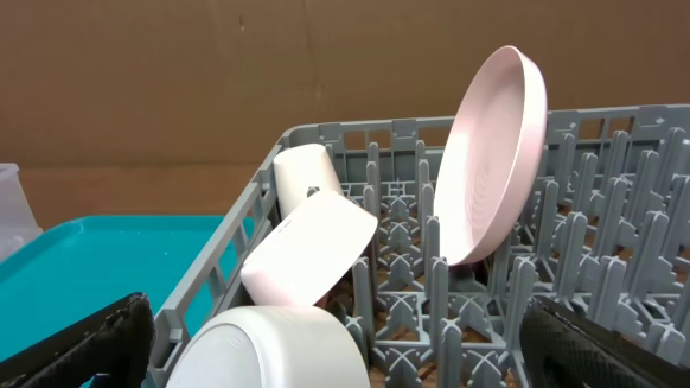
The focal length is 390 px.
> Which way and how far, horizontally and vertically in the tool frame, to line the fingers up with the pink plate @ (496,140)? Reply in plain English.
The in-plane displacement from the gripper axis to the pink plate @ (496,140) amounts to 141 millimetres to the right and 44 millimetres down.
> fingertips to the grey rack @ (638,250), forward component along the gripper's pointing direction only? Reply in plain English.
Along the gripper's pointing direction, the grey rack @ (638,250) lies ahead of the fingertips by 165 millimetres.
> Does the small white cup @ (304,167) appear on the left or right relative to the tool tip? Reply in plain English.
In this image, the small white cup @ (304,167) sits on the gripper's left.
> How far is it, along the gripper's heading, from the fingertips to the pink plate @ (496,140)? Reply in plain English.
Measured along the approach axis, the fingertips are short of the pink plate @ (496,140) by 253 millimetres.
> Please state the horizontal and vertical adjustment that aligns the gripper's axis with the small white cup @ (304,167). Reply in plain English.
The sideways and vertical offset from the gripper's axis to the small white cup @ (304,167) is 33 millimetres to the left and 81 millimetres down.
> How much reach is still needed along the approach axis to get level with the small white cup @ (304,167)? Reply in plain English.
The gripper's remaining advance to be level with the small white cup @ (304,167) is 278 millimetres.
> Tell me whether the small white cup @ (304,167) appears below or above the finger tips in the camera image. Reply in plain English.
The small white cup @ (304,167) appears above the finger tips in the camera image.
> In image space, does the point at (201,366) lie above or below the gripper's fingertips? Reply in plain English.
In the 2D image, the point at (201,366) is below the gripper's fingertips.
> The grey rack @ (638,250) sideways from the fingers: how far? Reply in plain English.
The lateral move that lines the hand up with the grey rack @ (638,250) is 225 millimetres to the right.
